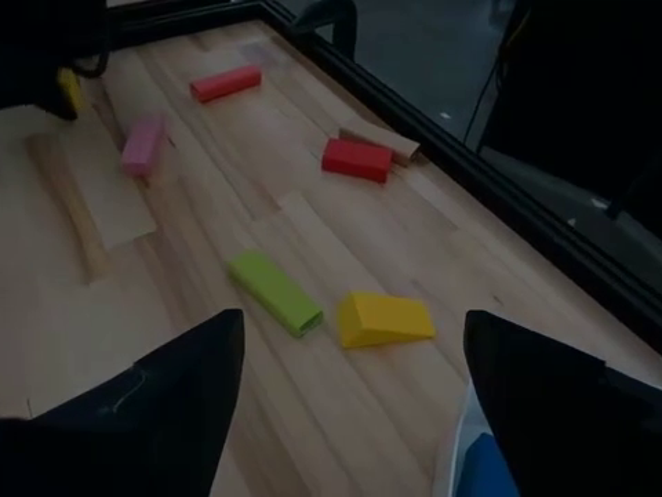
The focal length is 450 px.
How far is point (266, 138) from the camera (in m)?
0.440
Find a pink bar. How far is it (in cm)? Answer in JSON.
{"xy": [148, 130], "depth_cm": 41.9}
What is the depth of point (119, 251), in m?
0.340
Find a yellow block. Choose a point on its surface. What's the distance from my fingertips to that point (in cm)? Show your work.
Where the fingertips would meet: at (358, 327), depth: about 10.9 cm
Yellow block: at (381, 318), depth: about 29.1 cm
Forward = object depth - fingertip depth = 29.1 - 10.9 = 18.2 cm
Right of the fingertips: about 3.2 cm
Down from the fingertips: about 2.5 cm
Straight-line distance = sqrt(forward^2 + right^2 + down^2) = sqrt(18.2^2 + 3.2^2 + 2.5^2) = 18.6 cm
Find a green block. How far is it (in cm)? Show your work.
Location: (254, 271)
Edge pixels: (263, 304), (289, 277)
Size in the image = sqrt((289 - 263)^2 + (304 - 277)^2) = 37 px
Physical size: about 2.6 cm
Distance from the camera = focal length * physical size / size in the image = 450 * 2.6 / 37 = 31.6 cm
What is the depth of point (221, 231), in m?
0.359
